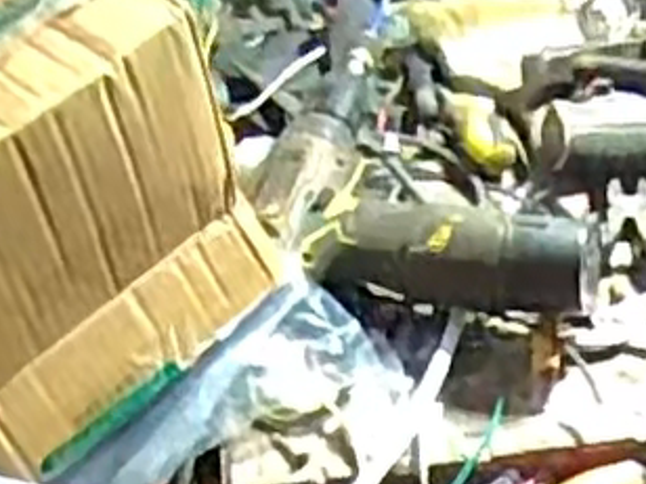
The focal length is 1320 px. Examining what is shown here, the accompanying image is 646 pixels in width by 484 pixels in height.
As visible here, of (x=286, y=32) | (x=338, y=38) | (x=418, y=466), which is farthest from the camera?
(x=286, y=32)

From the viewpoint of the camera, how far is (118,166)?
56.7 centimetres

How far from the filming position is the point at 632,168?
74.7 centimetres

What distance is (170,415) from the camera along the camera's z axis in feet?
2.054

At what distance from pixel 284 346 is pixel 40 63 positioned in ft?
0.642

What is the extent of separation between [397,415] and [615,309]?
13.1 centimetres

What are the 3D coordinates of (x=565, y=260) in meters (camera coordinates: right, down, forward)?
(0.116, 0.009, 0.633)

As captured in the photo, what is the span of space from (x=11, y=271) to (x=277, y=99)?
32.1cm

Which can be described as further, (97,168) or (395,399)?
(395,399)

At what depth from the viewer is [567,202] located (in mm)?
747

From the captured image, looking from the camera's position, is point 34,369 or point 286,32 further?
point 286,32

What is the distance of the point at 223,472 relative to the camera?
0.642 meters

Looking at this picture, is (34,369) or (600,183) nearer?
(34,369)

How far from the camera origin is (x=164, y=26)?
21.69 inches

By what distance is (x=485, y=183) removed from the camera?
79.0 centimetres

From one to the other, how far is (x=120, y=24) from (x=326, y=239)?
178mm

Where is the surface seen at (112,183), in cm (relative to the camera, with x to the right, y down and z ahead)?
(-9.0, -2.5, 57.0)

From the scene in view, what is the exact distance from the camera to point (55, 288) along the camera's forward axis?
57.5cm

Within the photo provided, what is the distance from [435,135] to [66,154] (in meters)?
0.335

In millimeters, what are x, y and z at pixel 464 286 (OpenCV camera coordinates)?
(71, 22, 659)

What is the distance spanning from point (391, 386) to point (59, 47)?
0.750 feet

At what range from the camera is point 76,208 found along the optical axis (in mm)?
561

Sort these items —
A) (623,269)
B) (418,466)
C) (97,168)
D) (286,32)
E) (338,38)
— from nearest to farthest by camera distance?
1. (97,168)
2. (418,466)
3. (623,269)
4. (338,38)
5. (286,32)
